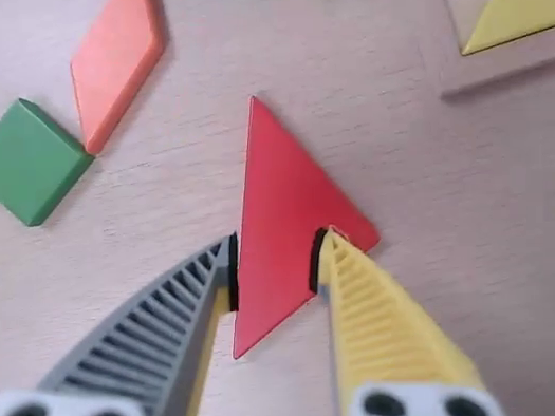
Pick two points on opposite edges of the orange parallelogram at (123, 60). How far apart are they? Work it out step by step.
True size ~ 2.8 cm
Endpoints: (84, 36), (148, 76)
Size in pixels = sqrt((148 - 84)**2 + (76 - 36)**2) = 75 px
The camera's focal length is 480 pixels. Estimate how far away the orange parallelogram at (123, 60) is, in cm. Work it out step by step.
Distance from the camera = focal length * true size / size in pixels = 480 * 2.8 / 75 = 17.9 cm
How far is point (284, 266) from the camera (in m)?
0.172
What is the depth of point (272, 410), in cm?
17.6
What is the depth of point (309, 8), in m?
0.176
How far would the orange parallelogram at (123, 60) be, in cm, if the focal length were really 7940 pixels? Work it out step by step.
Distance from the camera = focal length * true size / size in pixels = 7940 * 2.8 / 75 = 296.4 cm
